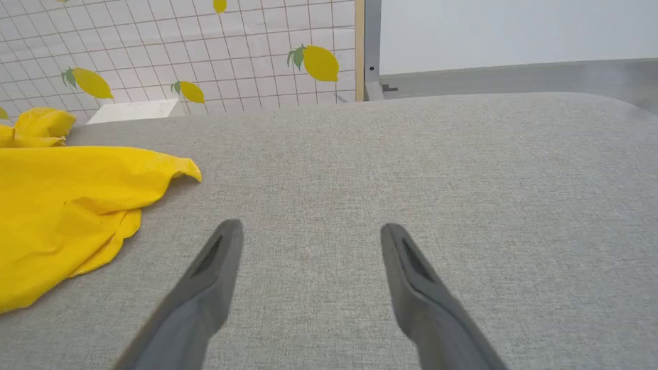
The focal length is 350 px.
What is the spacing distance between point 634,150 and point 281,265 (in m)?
0.32

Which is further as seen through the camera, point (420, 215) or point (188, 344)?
point (420, 215)

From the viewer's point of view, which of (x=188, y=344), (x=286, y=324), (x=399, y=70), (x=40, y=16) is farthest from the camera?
(x=399, y=70)

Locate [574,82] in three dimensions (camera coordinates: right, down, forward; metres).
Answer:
(0.708, -0.298, 1.066)

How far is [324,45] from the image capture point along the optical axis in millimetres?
803

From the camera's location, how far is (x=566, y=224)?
25.2 centimetres

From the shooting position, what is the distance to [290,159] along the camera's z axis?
308 millimetres

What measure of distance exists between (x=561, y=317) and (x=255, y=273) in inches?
7.06

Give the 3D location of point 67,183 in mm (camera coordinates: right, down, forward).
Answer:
(-199, -1, 246)

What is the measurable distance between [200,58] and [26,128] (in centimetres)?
54.5

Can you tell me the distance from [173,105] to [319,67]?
0.38 meters

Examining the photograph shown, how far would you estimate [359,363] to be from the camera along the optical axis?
0.18m

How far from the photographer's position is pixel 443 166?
11.62 inches

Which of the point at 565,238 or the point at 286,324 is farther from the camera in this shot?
the point at 565,238

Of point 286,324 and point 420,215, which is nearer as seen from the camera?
point 286,324

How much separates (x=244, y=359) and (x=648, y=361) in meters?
0.21

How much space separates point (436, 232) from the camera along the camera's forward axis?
0.797 feet

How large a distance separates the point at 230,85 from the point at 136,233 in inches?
27.21

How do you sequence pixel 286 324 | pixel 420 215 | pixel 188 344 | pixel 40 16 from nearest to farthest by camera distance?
pixel 188 344 → pixel 286 324 → pixel 420 215 → pixel 40 16

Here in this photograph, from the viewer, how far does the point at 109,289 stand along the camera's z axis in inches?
8.33

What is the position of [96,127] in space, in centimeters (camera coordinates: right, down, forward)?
(-27.1, -6.8, 38.4)

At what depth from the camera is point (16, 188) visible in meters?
0.24

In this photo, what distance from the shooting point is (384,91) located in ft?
3.52
